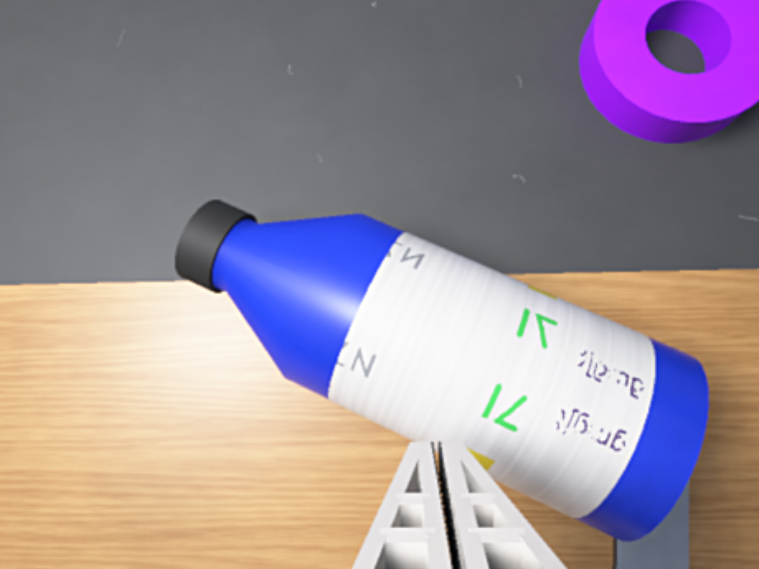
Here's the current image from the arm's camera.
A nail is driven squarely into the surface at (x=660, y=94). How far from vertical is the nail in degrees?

0

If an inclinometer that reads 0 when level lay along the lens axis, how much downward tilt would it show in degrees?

80

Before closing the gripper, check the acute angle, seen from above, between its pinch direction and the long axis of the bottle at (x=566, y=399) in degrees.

25

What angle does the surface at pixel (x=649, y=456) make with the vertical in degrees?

81

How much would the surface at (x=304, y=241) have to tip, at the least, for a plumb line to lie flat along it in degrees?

53

